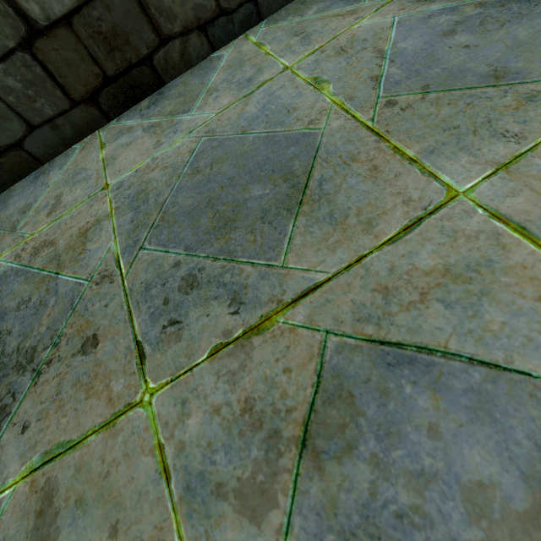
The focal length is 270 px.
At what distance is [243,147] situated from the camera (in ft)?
4.25

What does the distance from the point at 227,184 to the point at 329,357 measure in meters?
0.85

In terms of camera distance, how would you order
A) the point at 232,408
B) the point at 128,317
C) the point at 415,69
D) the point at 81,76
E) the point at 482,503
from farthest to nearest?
the point at 81,76 → the point at 415,69 → the point at 128,317 → the point at 232,408 → the point at 482,503

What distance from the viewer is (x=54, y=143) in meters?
1.83

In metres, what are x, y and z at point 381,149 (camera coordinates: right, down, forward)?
(0.42, -0.46, 1.03)

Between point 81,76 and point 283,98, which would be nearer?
point 283,98

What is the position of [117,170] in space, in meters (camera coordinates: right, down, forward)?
(-0.88, -0.58, 1.55)

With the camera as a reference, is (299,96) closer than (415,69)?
No

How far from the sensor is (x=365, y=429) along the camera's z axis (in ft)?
2.12

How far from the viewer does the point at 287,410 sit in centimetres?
72

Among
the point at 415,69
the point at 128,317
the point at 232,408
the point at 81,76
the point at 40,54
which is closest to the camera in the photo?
the point at 232,408

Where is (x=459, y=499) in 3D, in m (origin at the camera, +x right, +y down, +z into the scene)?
(0.38, 0.46, 0.55)

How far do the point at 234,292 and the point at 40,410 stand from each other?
0.80 m

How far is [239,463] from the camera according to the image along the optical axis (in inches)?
27.3

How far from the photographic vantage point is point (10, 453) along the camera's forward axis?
2.99 feet

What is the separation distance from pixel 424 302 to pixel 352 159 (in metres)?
0.62

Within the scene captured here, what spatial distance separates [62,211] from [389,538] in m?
1.93

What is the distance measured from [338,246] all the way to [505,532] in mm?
726

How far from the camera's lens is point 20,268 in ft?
4.57

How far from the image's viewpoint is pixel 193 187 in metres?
1.27

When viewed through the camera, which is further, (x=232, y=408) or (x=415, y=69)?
(x=415, y=69)

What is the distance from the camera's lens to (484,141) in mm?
912

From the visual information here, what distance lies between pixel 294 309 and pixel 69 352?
0.89 meters
